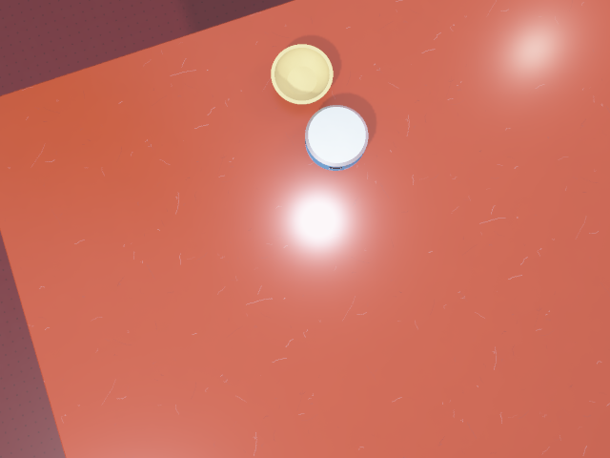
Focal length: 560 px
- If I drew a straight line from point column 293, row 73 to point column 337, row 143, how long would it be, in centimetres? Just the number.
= 12.8
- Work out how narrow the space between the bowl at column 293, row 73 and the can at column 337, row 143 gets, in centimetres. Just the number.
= 1.4
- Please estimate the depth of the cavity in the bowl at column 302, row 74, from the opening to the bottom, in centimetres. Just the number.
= 2.3
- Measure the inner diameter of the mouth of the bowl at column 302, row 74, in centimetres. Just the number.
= 7.5
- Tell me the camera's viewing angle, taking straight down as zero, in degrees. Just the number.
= 6
